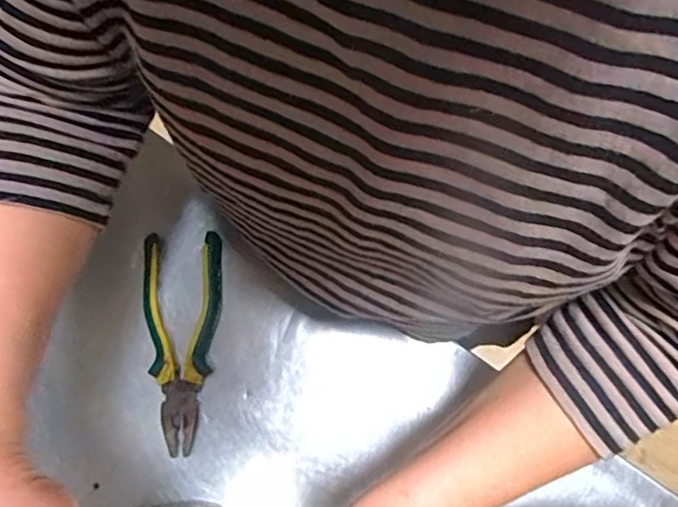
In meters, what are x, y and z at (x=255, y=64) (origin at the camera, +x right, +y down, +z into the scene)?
(-0.037, -0.083, 0.246)

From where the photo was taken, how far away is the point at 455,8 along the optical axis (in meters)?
0.194

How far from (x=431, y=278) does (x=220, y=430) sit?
1.010 ft

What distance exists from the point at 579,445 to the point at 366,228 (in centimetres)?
16.9

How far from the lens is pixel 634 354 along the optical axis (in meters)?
0.308

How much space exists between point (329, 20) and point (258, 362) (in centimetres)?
36.7

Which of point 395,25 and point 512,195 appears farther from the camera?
point 512,195

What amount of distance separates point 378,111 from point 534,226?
83 millimetres

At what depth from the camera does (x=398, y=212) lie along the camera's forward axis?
0.866ft

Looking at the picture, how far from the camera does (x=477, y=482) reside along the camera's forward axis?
308 mm

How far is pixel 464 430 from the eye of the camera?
0.323 meters

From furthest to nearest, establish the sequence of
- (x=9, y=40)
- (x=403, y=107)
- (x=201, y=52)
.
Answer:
(x=9, y=40) > (x=201, y=52) > (x=403, y=107)

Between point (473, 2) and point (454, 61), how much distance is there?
0.88 inches

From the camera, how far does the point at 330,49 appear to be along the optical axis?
0.225 meters

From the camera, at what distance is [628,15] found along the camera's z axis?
0.577ft

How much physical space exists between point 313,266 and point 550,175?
0.562 ft

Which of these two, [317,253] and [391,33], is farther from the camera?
[317,253]

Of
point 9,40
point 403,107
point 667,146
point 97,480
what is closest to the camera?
point 667,146

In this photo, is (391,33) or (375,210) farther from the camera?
(375,210)

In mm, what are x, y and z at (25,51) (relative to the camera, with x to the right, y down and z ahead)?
(-161, -104, 289)

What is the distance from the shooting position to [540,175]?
0.748 ft

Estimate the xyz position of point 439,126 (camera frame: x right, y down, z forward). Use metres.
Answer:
(0.041, -0.052, 0.229)

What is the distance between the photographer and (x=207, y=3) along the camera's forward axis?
0.234 metres
